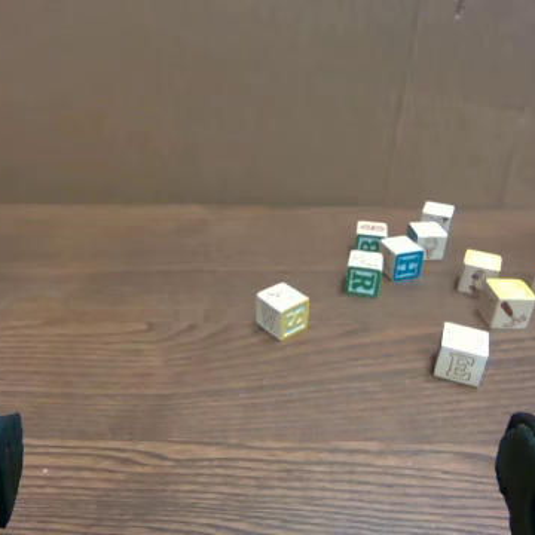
Does aligning the hand with the cream cube seen at (482, 262) involve moving right? Answer: Yes.
Along the gripper's forward direction, how far do the fingertips have left to the white printed cube seen at (280, 302)? Roughly is fine. Answer: 26 centimeters.
Along the viewing direction, how far away is the cream cube seen at (482, 262)? Roughly is fine. Answer: 43 centimeters.
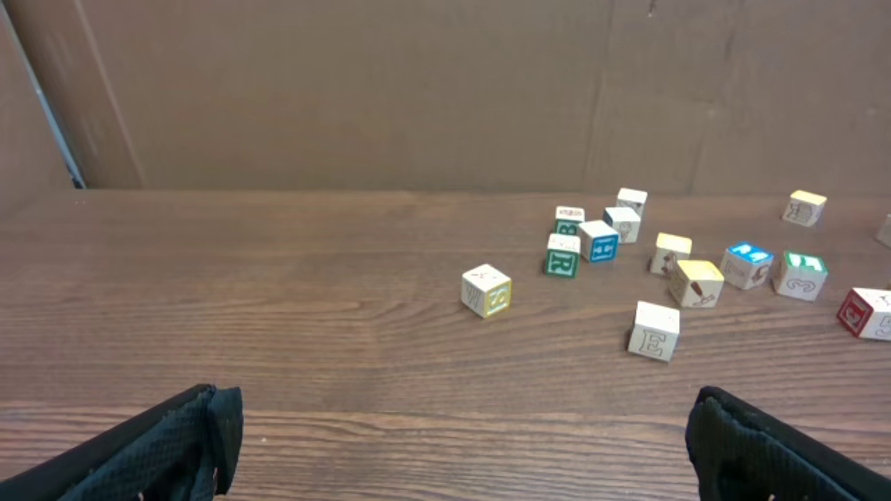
Does aligning the hand with the cream cube seen at (673, 245) involve moving right? Answer: Yes.
Along the gripper's forward direction, how far do the fingertips have left to the butterfly cube seen at (746, 259)? Roughly is fine. Answer: 30 centimeters.
Along the viewing direction, how far away is the cream cube seen at (673, 245)? Roughly is fine. Answer: 43 centimeters.
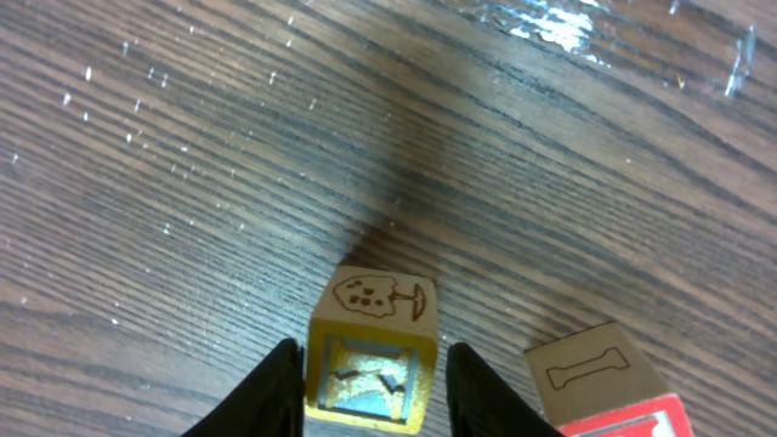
Along the viewing direction, how far away is the yellow-edged cube? Roughly is fine. Answer: 9 centimeters.
